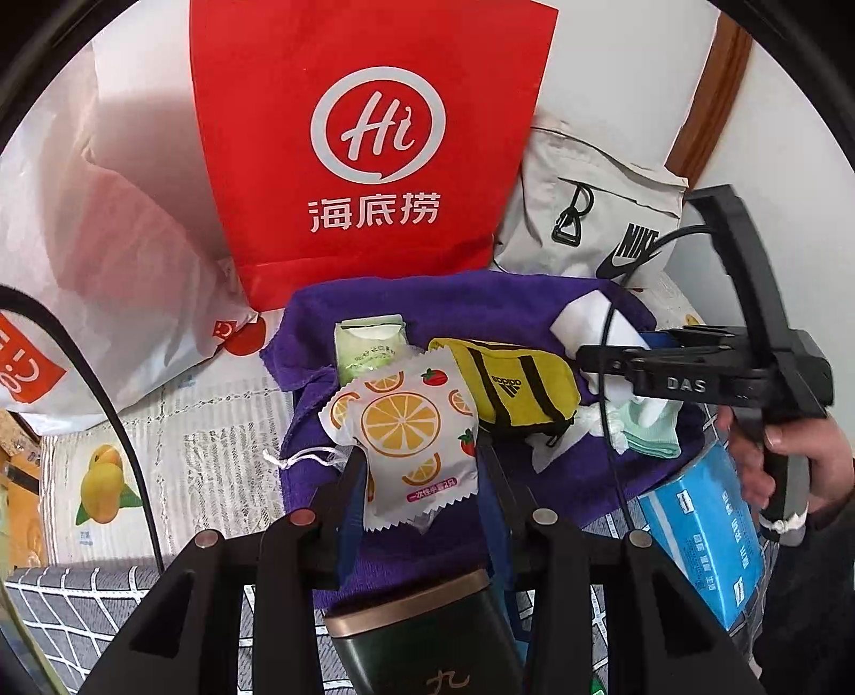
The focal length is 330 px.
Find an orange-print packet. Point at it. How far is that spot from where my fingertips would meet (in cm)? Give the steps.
Where the fingertips would meet: at (421, 457), depth ≈ 13.1 cm
Orange-print packet: at (411, 416), depth ≈ 12.2 cm
Forward = object depth - fingertip depth = 12.2 - 13.1 = -0.9 cm
Right of the fingertips ≈ -0.4 cm
Down from the fingertips ≈ -1.8 cm
Distance = sqrt(forward^2 + right^2 + down^2) = sqrt((-0.9)^2 + (-0.4)^2 + (-1.8)^2) = 2.1 cm
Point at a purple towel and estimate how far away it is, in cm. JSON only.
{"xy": [476, 305], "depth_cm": 28.5}
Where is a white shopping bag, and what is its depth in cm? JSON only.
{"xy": [583, 213], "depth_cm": 26.5}
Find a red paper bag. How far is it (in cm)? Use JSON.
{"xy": [366, 131], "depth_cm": 16.1}
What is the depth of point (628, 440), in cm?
22.8
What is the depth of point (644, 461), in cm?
21.7
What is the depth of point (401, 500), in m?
0.115
